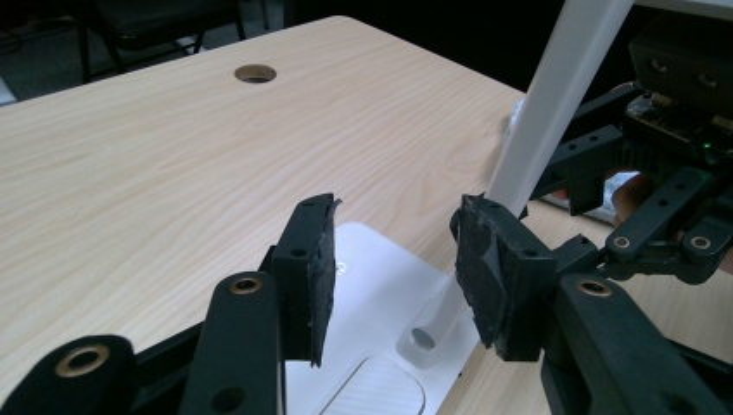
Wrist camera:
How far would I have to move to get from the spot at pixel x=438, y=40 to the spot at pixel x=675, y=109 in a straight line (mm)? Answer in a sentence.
distance from the spot at pixel x=438, y=40 to the spot at pixel x=675, y=109 is roughly 1112 mm

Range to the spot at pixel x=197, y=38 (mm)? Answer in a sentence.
From the lens, the spot at pixel x=197, y=38 is about 1459 mm away.

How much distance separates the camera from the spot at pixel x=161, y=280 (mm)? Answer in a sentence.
The estimated depth of the spot at pixel x=161, y=280 from the camera is 242 mm.

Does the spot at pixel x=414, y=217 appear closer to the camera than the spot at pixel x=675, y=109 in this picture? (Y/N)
N

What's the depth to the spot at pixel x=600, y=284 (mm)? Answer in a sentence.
The distance between the lens and the spot at pixel x=600, y=284 is 68 mm.

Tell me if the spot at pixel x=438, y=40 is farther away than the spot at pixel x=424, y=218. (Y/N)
Y

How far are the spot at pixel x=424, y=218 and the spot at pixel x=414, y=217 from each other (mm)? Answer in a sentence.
The distance of the spot at pixel x=424, y=218 from the spot at pixel x=414, y=217 is about 9 mm.

